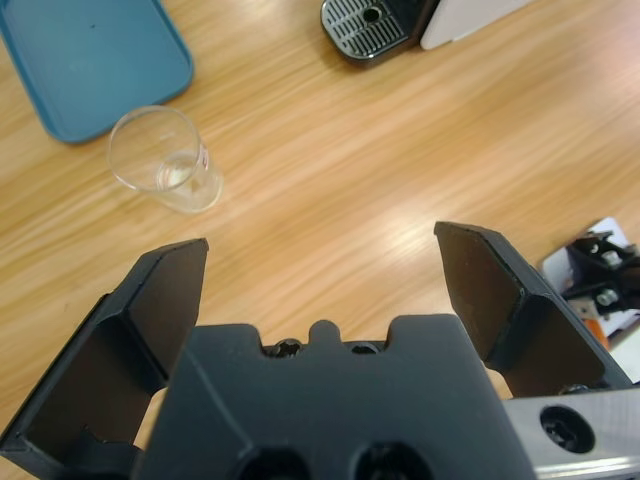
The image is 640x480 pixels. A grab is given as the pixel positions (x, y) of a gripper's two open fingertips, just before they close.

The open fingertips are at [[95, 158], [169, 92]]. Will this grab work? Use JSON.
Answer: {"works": false, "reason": "slips"}

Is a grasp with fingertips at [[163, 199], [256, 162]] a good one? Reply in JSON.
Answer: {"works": false, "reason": "finger_hits_object"}

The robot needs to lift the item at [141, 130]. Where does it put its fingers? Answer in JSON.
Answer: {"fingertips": [[124, 191], [195, 117]]}

